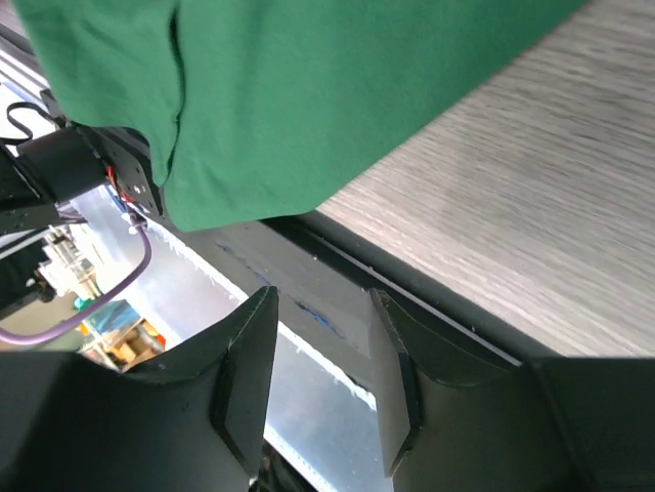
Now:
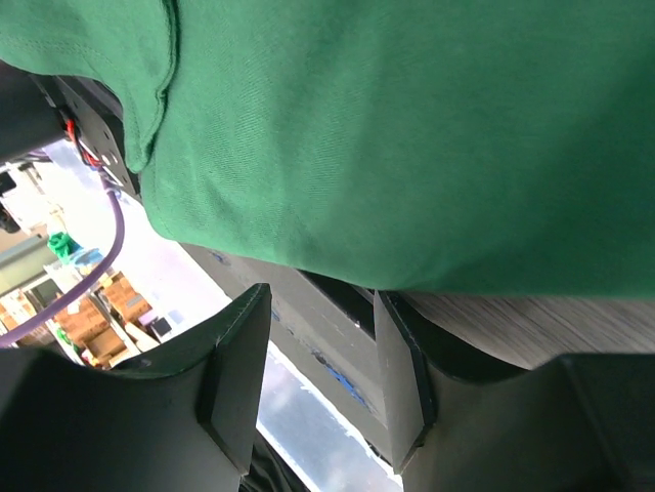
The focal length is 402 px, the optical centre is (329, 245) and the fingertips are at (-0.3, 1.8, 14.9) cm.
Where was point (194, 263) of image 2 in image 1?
[204, 264]
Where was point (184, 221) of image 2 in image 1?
[195, 205]
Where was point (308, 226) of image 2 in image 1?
[267, 180]
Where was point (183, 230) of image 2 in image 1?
[194, 214]
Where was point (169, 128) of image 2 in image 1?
[181, 143]
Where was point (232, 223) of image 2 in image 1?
[224, 194]
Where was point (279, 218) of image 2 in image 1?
[251, 180]
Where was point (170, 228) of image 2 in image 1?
[185, 216]
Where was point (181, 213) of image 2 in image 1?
[192, 200]
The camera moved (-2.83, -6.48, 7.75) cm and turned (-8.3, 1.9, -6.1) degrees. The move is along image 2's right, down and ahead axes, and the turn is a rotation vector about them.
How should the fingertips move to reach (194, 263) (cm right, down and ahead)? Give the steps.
In image 1: (204, 264)
Lens distortion: small
Corrected for the turn = (204, 264) rotated by (8.3, -1.9, 6.1) degrees = (190, 191)
Parallax in y = 191 - 263 = -72 px
Pixels from centre = 191 - 245 = -54 px
Depth = (focal length * move down - pixels from centre * move ahead) / parallax = (402 * (-6.48) - (-54) * 7.75) / (-72) = (-2604.96 - (-418.5)) / (-72) = -2186.46 / (-72) = 30.4 cm
Right of the camera = (x - centre x) * depth / focal length = (194 - 329) * 30.4 / 402 = -10.2 cm
Down from the camera = (y - centre y) * depth / focal length = (263 - 245) * 30.4 / 402 = 1.4 cm
Offset = (right, down, depth) - fingertips = (-10.2, 1.4, 30.4) - (-0.3, 1.8, 14.9) = (-9.9, -0.4, 15.5) cm
Between the fingers? no
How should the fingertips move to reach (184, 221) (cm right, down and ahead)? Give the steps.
In image 1: (195, 205)
Lens distortion: small
Corrected for the turn = (195, 205) rotated by (8.3, -1.9, 6.1) degrees = (184, 129)
Parallax in y = 129 - 221 = -92 px
Pixels from centre = 129 - 245 = -116 px
Depth = (focal length * move down - pixels from centre * move ahead) / parallax = (402 * (-6.48) - (-116) * 7.75) / (-92) = (-2604.96 - (-899)) / (-92) = -1705.96 / (-92) = 18.5 cm
Right of the camera = (x - centre x) * depth / focal length = (184 - 329) * 18.5 / 402 = -6.7 cm
Down from the camera = (y - centre y) * depth / focal length = (221 - 245) * 18.5 / 402 = -1.1 cm
Offset = (right, down, depth) - fingertips = (-6.7, -1.1, 18.5) - (-0.3, 1.8, 14.9) = (-6.4, -2.9, 3.6) cm
Between the fingers? no
